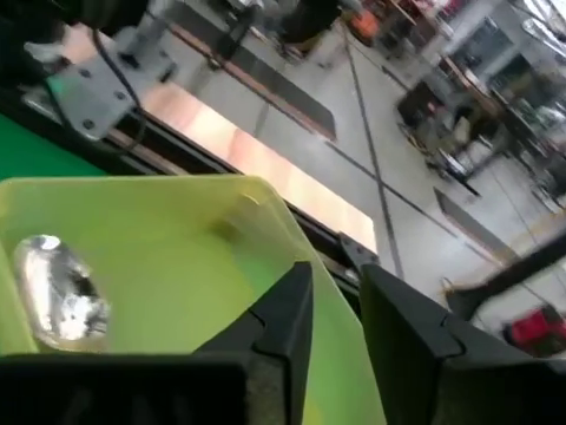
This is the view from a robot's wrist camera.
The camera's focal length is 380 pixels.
### Report the point-to-point distance between point 316,23 and point 276,203. Give it in centimetres.
316.6 cm

### please estimate depth for point 19,213
Give it in centimetres.
18.2 cm

### Which one's further back, point 276,203 or point 206,26?
Point 206,26

### From where this photo was taken, how far away is point 469,289 in centimetres?
238.0 cm

### So how much further back is point 316,23 than point 8,71, then in centimetres?
280.2 cm

